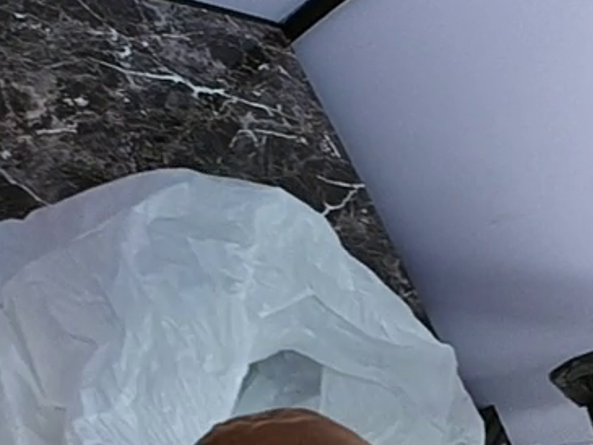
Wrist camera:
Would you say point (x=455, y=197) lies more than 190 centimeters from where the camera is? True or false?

False.

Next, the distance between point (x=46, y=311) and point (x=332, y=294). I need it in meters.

0.169 meters.

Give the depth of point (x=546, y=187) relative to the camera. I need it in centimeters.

75.5 centimeters.

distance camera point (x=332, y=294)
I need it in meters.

0.335 meters.

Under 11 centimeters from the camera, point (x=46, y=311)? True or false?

False.

